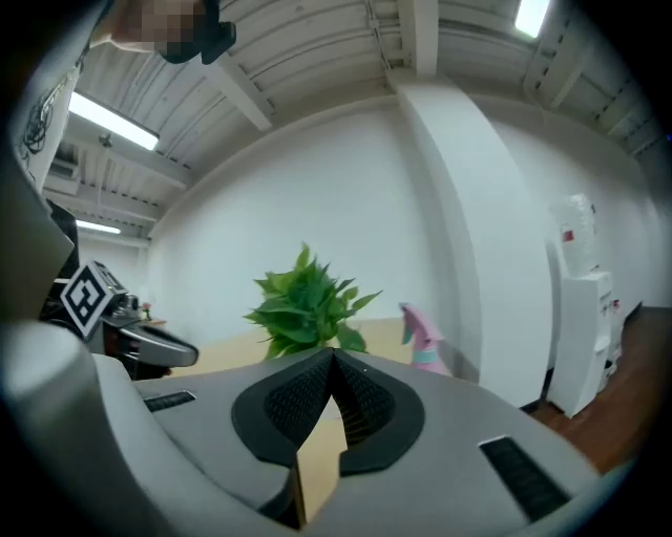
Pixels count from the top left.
Check whether the distance from the camera to point (354, 322) is below 48 in. Reply YES or NO.
YES

what depth is point (475, 290) at
25.4 in, roughly.

Could you check which is nearer to the camera, point (340, 146) or point (441, 168)?
The nearer one is point (441, 168).

